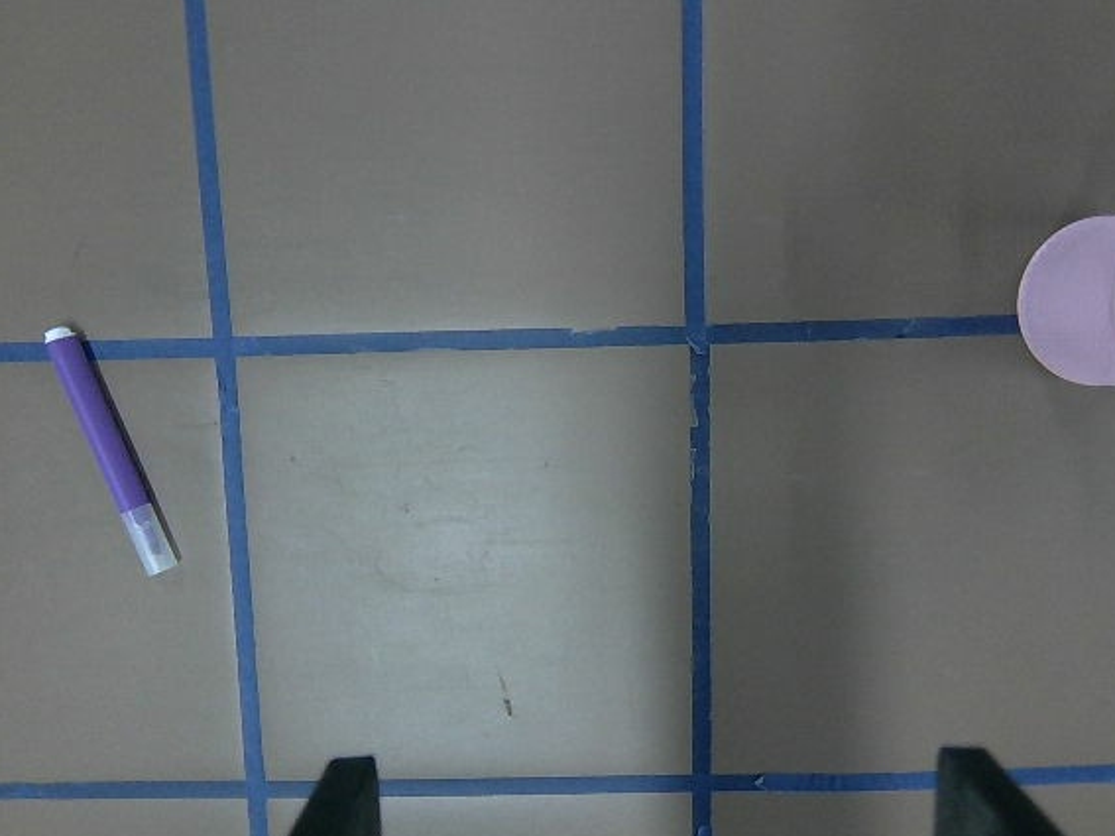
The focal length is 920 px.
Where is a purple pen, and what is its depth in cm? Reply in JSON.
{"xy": [79, 380], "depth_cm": 46.7}
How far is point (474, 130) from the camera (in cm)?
44.4
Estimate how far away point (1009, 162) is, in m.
0.439
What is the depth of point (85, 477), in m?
0.482
